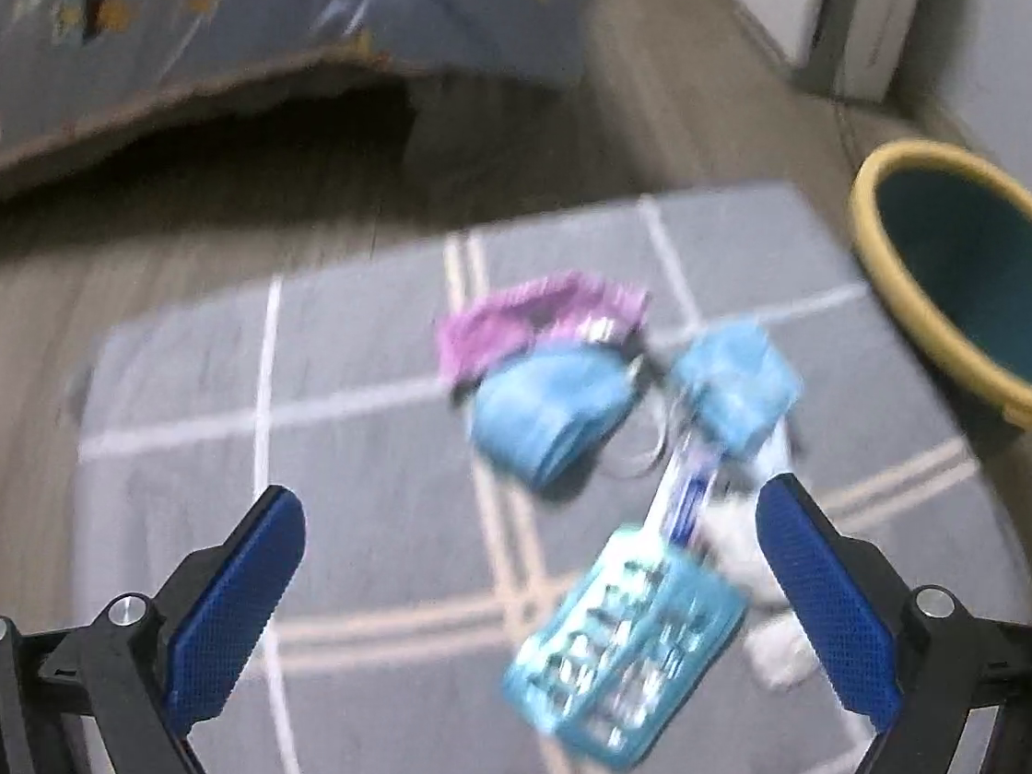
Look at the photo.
How wide is the blue mask seen at (550, 404) where the fingers would close on it? Give it in millimetres.
58 mm
i need the depth for the blue mask seen at (550, 404)
Give it in millimetres.
263 mm
